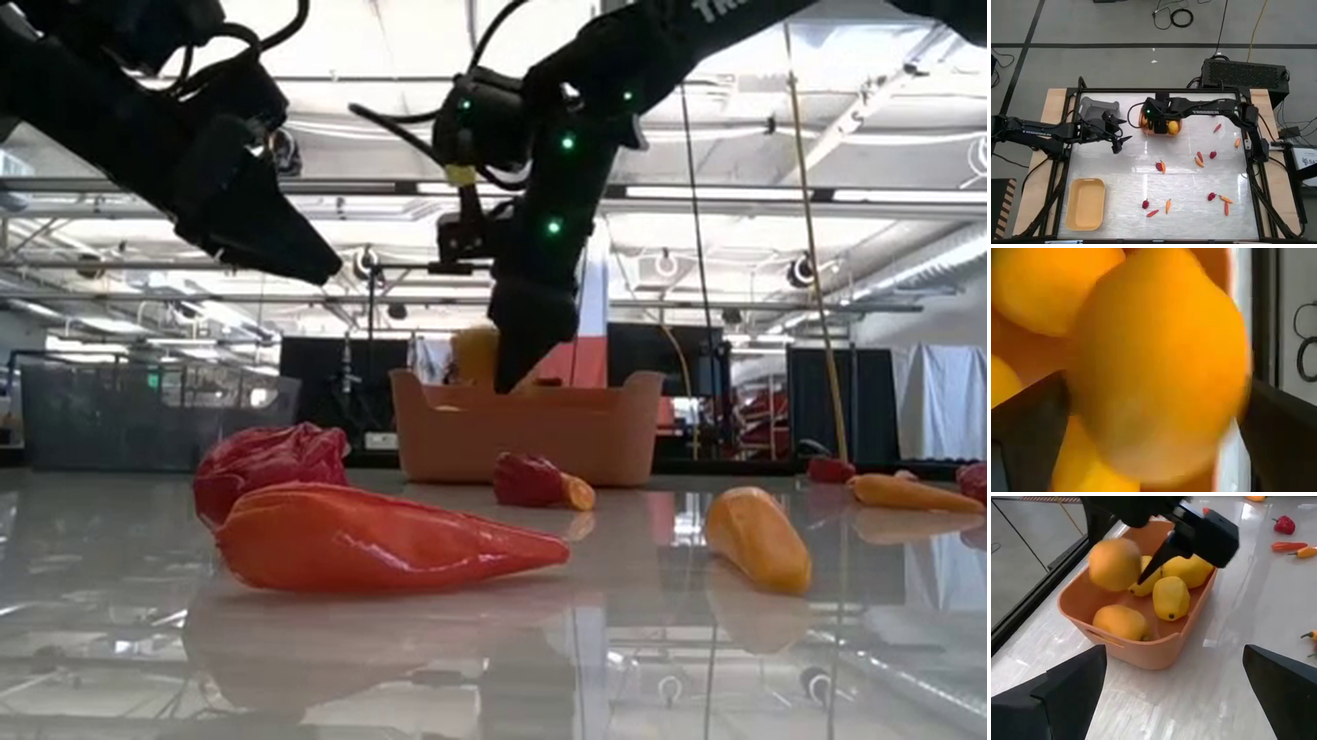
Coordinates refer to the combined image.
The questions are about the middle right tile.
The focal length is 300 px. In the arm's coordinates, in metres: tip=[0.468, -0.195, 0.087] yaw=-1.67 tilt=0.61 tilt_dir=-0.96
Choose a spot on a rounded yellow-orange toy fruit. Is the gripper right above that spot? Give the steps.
Rounded yellow-orange toy fruit: at (1158, 363)
Spot straight below the gripper: (1157, 384)
Gap right in the picture ~ -0.018 m
Gap up in the picture ~ 0.009 m
Picture right, in the arm's axes = (cos(yaw), sin(yaw)) = (cos(-1.67), sin(-1.67)) = (-0.099, -0.995)
Picture up, in the arm's axes = (-sin(yaw), cos(yaw)) = (0.995, -0.099)
Move = gap right * picture right + gap up * picture up = -0.018 * (-0.099, -0.995) + 0.009 * (0.995, -0.099) = (0.011, 0.017) m
Goal = tip + move = (0.468, -0.195) + (0.011, 0.017) = (0.479, -0.178) m
Length of the move = sqrt(0.011**2 + 0.017**2) = 0.02025 m
Lined up (within 0.02 m)? 0.02025 >= 0.02, so no
